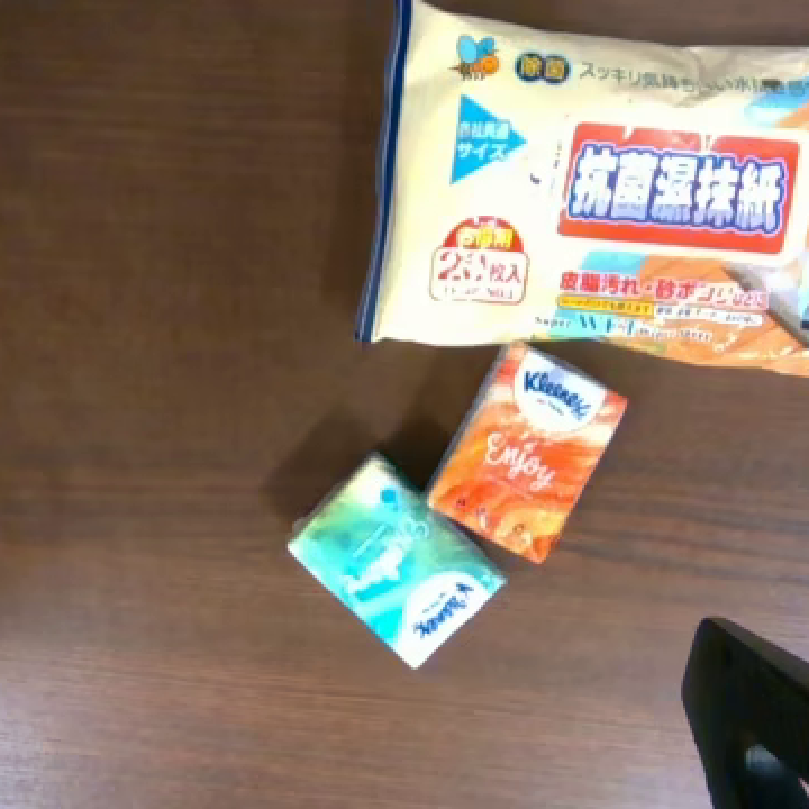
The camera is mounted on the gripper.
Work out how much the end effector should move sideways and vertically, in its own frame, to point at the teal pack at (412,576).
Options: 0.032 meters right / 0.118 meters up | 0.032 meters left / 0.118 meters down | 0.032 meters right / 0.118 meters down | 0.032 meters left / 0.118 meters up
0.032 meters right / 0.118 meters down

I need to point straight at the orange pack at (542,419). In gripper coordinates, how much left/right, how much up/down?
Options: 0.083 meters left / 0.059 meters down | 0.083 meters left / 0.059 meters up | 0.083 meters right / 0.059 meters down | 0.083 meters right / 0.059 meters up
0.083 meters right / 0.059 meters down

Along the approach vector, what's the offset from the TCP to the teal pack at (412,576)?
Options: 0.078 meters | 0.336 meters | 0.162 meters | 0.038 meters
0.162 meters

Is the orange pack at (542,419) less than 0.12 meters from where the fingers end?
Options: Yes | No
No

